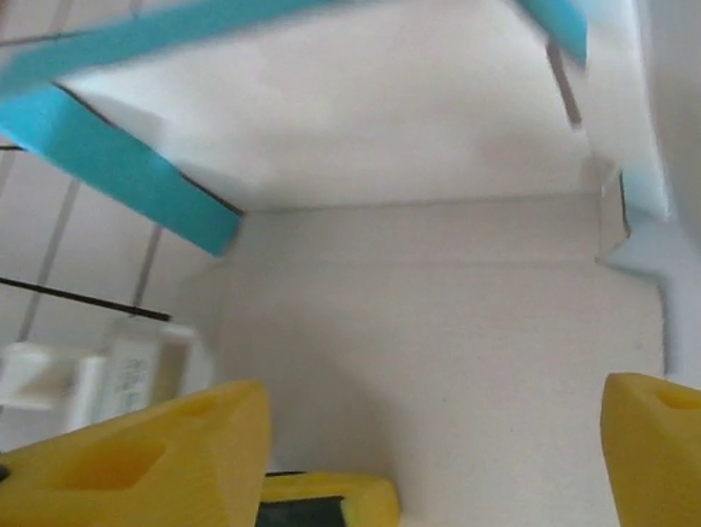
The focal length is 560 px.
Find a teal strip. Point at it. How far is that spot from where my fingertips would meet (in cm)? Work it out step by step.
Where the fingertips would meet: pixel (432, 407), depth ~ 9.3 cm
Teal strip: pixel (43, 120), depth ~ 21.5 cm
Ahead = object depth - fingertip depth = 21.5 - 9.3 = 12.2 cm
Right of the fingertips ~ -14.8 cm
Down from the fingertips ~ -6.6 cm
Total distance = sqrt(ahead**2 + right**2 + down**2) = sqrt(12.2**2 + (-14.8)**2 + (-6.6)**2) = 20.3 cm
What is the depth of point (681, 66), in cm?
22.4
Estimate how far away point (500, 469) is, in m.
0.211
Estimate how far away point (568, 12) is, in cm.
14.6
